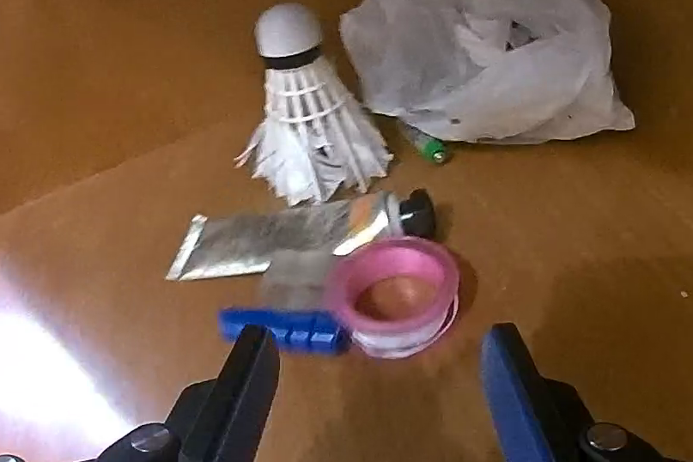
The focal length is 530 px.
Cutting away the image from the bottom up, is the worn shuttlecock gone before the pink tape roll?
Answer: no
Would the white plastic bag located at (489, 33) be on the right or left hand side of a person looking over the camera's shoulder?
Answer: right
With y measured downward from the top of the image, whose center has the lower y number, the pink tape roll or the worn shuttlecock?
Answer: the worn shuttlecock
